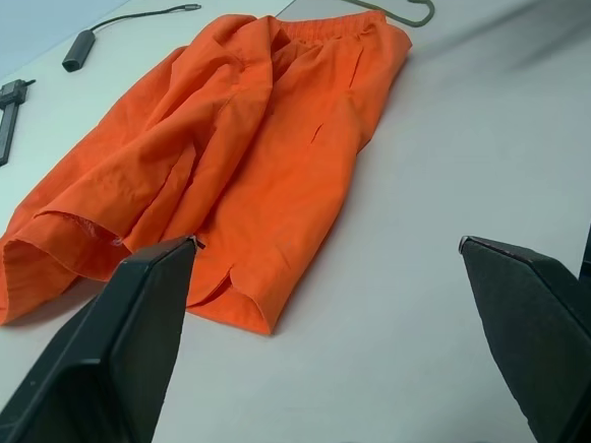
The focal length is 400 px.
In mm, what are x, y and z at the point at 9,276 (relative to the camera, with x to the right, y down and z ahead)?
(-159, 31, 217)

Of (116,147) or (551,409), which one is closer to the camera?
(551,409)

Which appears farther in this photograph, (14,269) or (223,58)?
(223,58)

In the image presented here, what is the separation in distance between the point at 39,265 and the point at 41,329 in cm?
5.0

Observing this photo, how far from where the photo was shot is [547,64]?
0.307m

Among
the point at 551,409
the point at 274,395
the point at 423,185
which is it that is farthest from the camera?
the point at 423,185

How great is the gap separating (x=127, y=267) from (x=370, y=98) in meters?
0.268

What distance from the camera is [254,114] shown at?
0.963 ft

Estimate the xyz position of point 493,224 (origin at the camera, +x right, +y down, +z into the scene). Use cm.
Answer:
(11.0, 0.1, 22.4)

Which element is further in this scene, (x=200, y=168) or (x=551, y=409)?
(x=200, y=168)

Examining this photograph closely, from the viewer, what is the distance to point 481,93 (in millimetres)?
303

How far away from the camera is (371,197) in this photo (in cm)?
25.8

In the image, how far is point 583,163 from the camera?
23.9cm

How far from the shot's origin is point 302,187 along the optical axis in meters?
0.265

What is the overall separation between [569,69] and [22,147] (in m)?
0.514

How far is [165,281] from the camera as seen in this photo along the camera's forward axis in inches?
3.15

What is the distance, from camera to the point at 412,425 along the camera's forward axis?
163 millimetres

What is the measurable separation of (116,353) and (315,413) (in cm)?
13.8

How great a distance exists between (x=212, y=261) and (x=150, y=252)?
170 millimetres

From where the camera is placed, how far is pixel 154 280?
7.4 cm

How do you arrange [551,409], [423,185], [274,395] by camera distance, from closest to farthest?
[551,409]
[274,395]
[423,185]

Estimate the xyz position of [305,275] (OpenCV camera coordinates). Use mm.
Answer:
(5, 31, 229)

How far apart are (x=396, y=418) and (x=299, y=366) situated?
0.164ft
